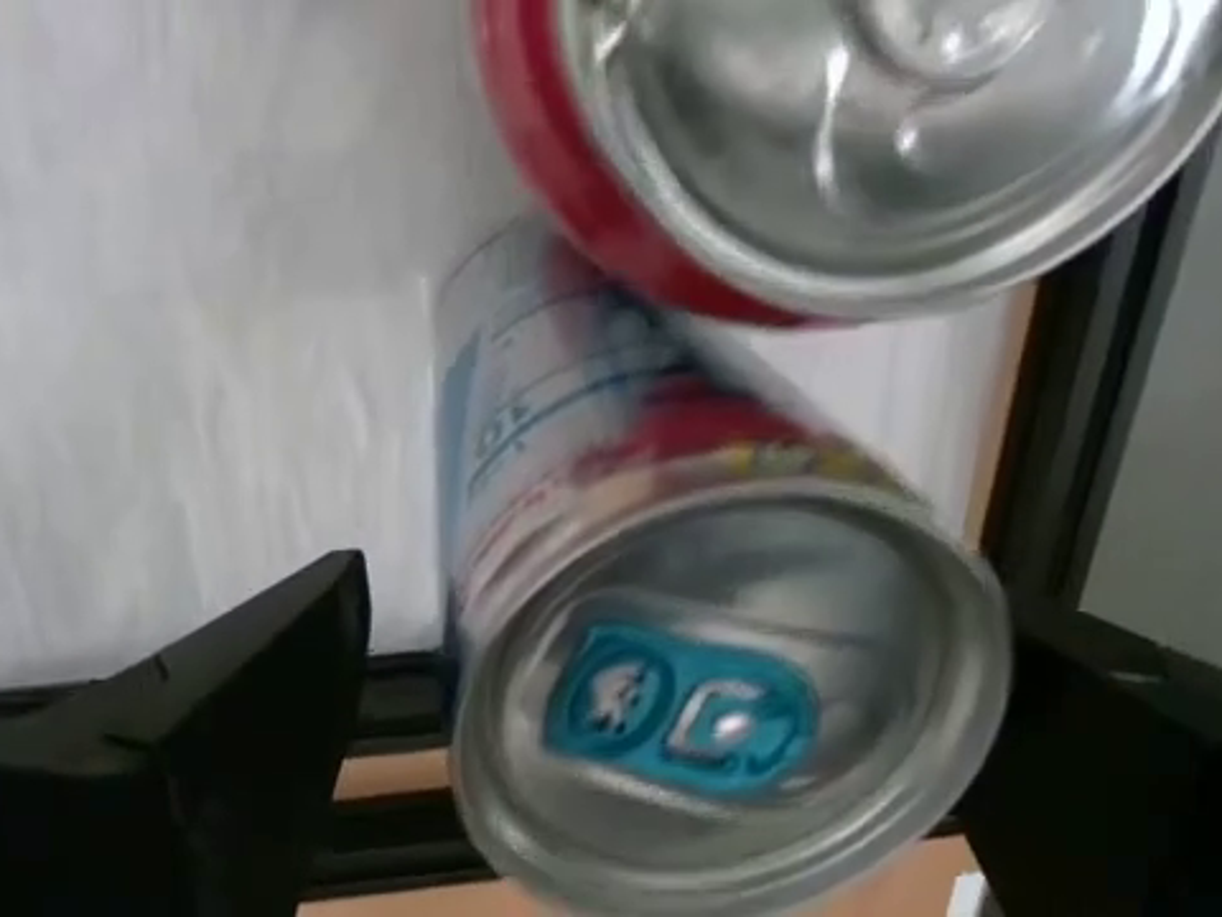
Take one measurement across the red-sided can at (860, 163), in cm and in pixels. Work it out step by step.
Real size ≈ 5.9 cm
Endpoints: (518, 163), (1182, 163)
Size in pixels = 1182 − 518 = 664 px
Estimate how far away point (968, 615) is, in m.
0.077
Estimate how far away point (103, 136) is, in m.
0.169
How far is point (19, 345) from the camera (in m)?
0.185
